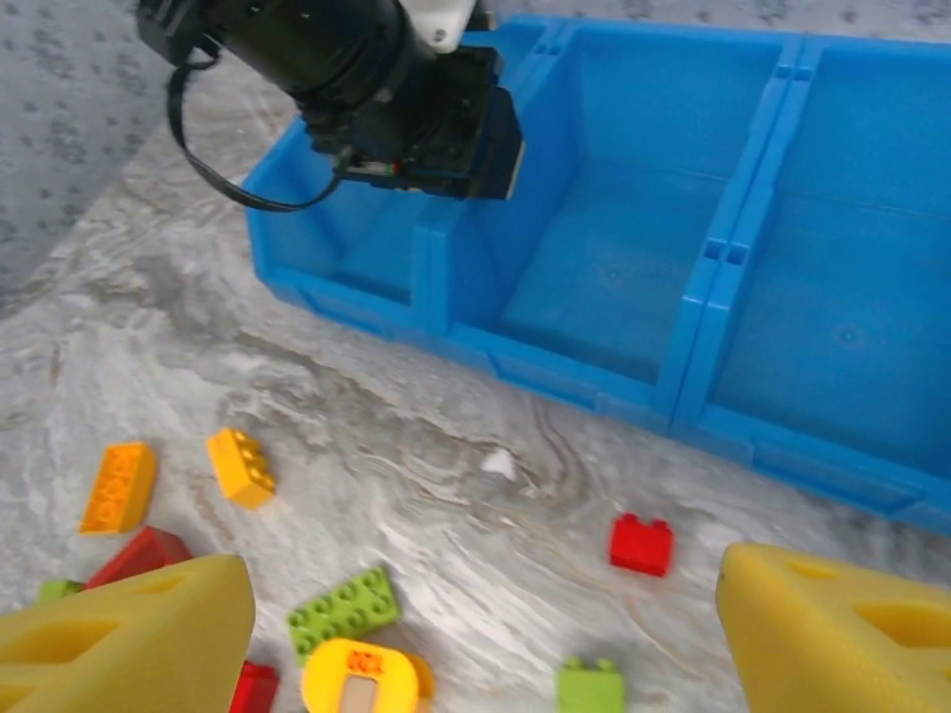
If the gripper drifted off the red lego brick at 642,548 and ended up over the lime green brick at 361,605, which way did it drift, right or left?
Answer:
left
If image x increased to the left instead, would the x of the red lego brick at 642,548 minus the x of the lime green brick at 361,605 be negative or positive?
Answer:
negative
